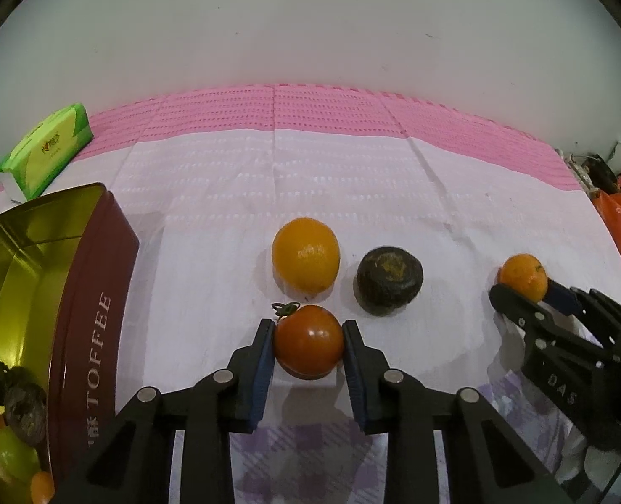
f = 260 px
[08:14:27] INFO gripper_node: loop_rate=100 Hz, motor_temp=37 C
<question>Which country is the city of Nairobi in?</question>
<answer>Kenya</answer>
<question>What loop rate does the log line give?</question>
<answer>100 Hz</answer>
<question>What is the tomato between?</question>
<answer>The two gripper fingers</answer>
<question>quick q: the dark wrinkled fruit @ 389,279 under 300mm from the cam?</question>
<answer>Yes.</answer>
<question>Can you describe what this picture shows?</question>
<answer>A black gripper holds a tomato over a pink and white cloth with an orange fruit and a dark round fruit nearby, while a second gripper is at the right and an open tin is at the left.</answer>
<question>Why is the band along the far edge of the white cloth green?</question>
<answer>The band along the far edge of the cloth is pink, not green.</answer>
